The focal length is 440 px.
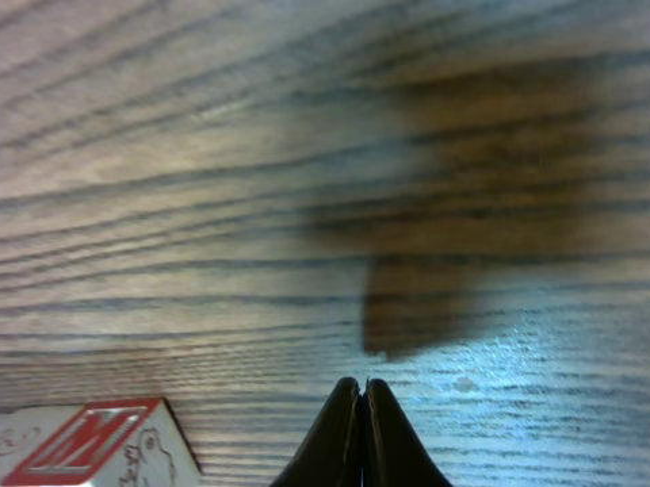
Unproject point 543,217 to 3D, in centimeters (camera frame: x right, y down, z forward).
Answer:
(4.3, -0.5, 8.2)

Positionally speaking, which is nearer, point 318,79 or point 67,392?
point 318,79

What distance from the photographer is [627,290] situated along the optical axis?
0.083 meters

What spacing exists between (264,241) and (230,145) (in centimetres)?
2.2

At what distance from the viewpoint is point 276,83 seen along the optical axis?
0.289ft

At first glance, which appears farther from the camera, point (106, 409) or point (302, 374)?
point (106, 409)

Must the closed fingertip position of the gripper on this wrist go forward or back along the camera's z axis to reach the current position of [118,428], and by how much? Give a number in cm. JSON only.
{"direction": "forward", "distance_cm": 2.9}

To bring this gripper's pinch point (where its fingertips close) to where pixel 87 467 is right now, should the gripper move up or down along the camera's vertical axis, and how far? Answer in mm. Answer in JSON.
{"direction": "down", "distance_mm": 21}

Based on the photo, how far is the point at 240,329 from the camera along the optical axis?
114 millimetres

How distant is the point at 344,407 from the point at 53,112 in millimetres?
93

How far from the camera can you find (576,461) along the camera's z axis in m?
0.100

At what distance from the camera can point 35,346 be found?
139mm

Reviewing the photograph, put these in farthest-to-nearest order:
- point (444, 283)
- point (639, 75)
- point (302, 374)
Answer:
point (302, 374) > point (444, 283) > point (639, 75)

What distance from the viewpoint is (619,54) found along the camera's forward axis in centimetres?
6.9

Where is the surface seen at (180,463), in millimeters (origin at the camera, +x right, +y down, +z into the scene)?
(-42, 64, 131)

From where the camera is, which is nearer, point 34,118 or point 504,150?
point 504,150

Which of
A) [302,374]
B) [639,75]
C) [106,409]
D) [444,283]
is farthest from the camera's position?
[106,409]

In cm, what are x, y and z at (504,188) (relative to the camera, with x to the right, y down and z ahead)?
(3.5, -1.1, 8.3)

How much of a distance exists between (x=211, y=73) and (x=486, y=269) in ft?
0.228

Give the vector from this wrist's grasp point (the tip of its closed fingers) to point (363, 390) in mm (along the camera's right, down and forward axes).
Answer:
(2, 3, 15)

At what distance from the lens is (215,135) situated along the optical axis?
96 millimetres

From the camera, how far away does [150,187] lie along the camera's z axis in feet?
0.347

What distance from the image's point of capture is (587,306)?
0.086 m

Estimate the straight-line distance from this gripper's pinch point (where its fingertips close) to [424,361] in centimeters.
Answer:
1.9

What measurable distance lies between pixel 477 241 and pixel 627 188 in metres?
0.029

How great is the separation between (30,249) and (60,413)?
0.054 metres

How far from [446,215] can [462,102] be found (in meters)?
0.022
